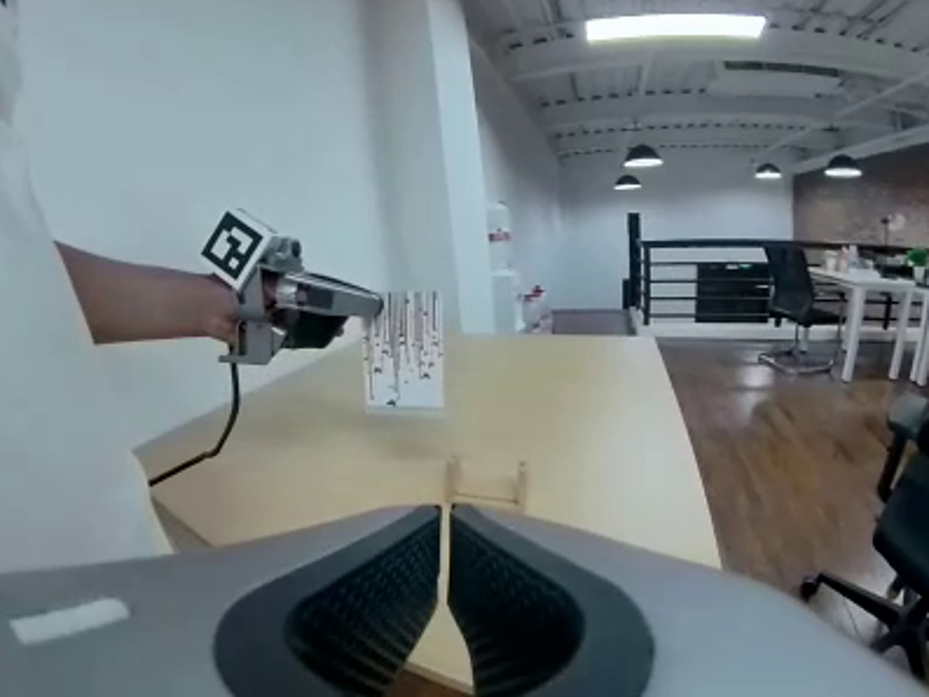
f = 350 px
required jaw opening for the white printed card @ column 401, row 352 (centimeters): 9
the white printed card @ column 401, row 352 measured length (centimeters): 13
estimated 3D distance, the white printed card @ column 401, row 352 to the small wooden holder @ column 487, row 485 (centimeters): 21
the small wooden holder @ column 487, row 485 z distance from camera (centimeters): 43
